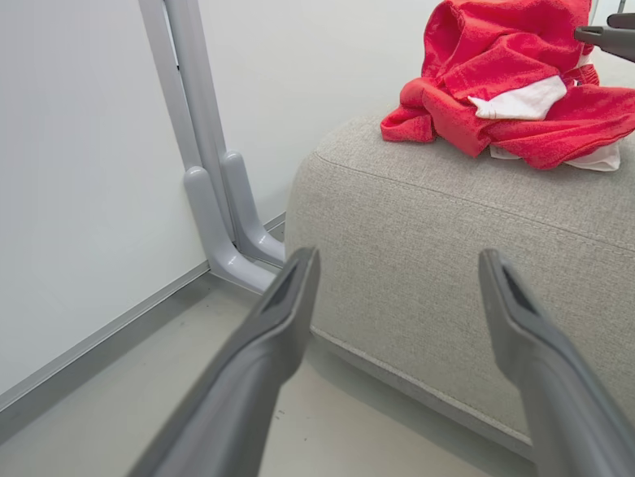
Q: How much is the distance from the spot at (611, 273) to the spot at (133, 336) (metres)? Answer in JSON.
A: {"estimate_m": 0.615}
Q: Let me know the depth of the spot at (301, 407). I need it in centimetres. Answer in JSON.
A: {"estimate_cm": 51.6}
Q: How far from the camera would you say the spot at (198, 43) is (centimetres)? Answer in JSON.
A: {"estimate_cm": 54.9}
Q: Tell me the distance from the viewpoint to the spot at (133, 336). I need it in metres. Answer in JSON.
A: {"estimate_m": 0.629}
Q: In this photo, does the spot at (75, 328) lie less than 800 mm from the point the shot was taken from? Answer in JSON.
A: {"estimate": true}
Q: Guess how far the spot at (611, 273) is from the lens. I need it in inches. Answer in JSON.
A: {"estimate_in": 9.6}
